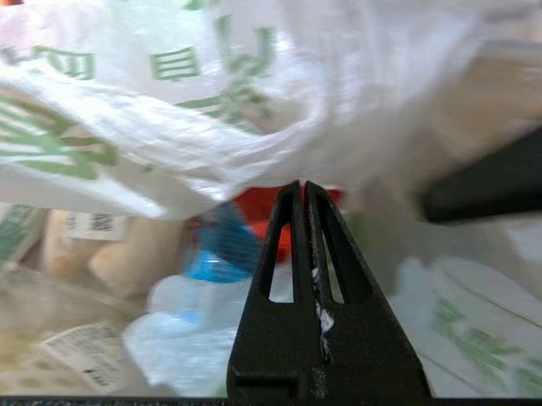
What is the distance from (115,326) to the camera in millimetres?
221

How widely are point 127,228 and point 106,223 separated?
14mm

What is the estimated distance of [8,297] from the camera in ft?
0.735

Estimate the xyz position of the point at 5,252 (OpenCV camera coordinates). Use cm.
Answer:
(-16.6, 3.1, 22.7)

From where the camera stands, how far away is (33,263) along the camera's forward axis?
23.5 cm

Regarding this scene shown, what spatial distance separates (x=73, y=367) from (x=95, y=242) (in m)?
0.072

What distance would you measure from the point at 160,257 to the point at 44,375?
0.084 metres

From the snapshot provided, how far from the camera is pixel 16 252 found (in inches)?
9.10

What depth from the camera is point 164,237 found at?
0.228 metres

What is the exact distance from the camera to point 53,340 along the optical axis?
20.2cm

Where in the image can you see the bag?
[145,112]

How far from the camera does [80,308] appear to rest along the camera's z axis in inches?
8.88

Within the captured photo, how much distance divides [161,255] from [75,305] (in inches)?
2.43

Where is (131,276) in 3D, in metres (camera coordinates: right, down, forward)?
(-0.086, 0.045, 0.224)

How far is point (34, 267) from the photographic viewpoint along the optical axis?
0.234 meters
